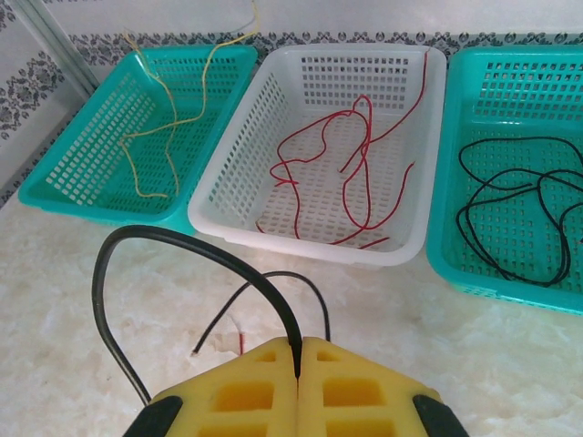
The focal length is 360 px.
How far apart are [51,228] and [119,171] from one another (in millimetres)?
144

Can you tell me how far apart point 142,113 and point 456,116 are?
0.537m

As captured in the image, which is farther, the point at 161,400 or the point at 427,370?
the point at 427,370

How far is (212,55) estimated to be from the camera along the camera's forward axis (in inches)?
23.74

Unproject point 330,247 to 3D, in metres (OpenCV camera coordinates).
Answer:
(0.038, 0.024, 0.354)

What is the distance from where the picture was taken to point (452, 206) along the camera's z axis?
0.453m

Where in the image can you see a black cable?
(199, 244)

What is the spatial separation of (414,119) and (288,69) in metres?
0.216

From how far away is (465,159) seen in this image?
50.4 cm

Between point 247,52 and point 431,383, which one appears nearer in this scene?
point 431,383

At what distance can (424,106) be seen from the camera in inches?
18.05

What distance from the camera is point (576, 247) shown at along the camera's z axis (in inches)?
16.18

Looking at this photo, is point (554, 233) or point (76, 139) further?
point (76, 139)

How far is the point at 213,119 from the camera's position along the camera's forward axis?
65.7 cm

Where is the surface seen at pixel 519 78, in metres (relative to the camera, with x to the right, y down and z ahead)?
(0.310, -0.196, 0.483)

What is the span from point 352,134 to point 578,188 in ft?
1.011

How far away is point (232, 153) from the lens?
1.571 ft

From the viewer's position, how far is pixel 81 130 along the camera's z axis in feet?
1.843
